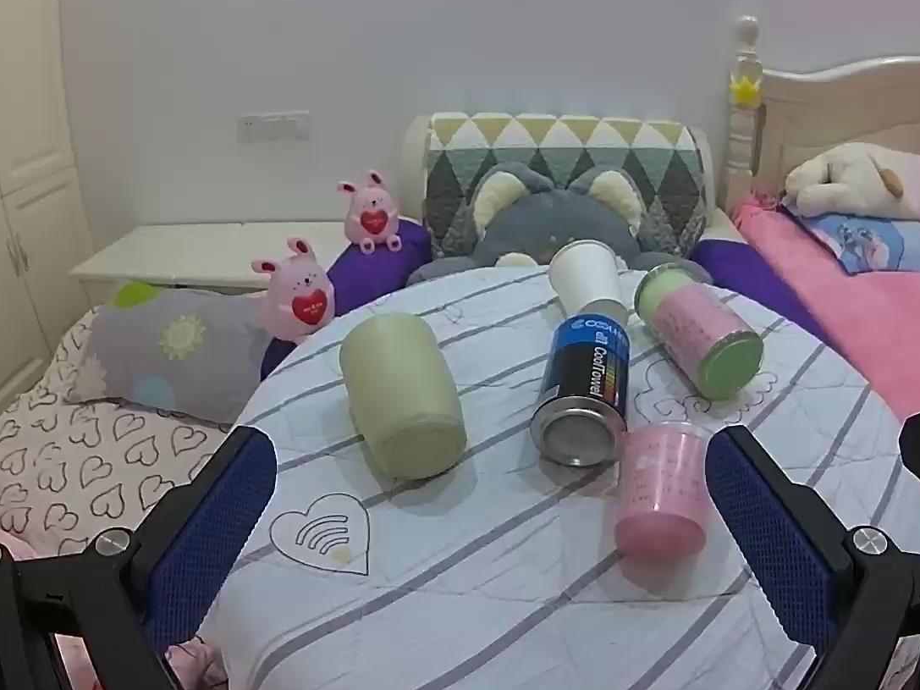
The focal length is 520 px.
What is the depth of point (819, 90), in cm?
112.7
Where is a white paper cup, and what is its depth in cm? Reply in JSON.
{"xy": [585, 278], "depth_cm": 48.7}
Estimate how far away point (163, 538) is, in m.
0.066
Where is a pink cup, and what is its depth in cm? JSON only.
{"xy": [665, 500], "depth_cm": 24.8}
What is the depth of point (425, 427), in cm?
31.2
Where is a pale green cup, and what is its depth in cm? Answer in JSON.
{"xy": [397, 378], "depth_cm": 33.4}
